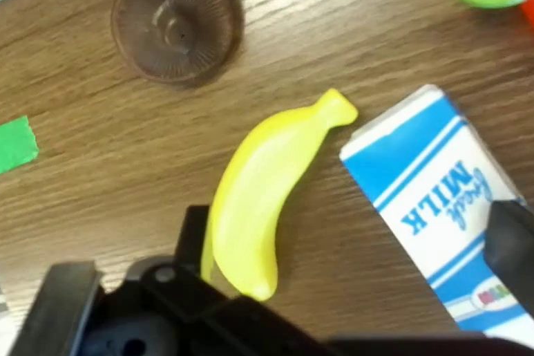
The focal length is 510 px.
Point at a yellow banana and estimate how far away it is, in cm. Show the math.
Location: (261, 194)
Opposite edges: (227, 279), (308, 105)
Size in pixels = sqrt((308 - 227)^2 + (279 - 105)^2) = 192 px
Real size: about 8.3 cm
Distance from the camera = focal length * real size / size in pixels = 510 * 8.3 / 192 = 22.0 cm
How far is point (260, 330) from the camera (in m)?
0.089
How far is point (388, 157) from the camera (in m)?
0.180
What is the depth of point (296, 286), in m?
0.238
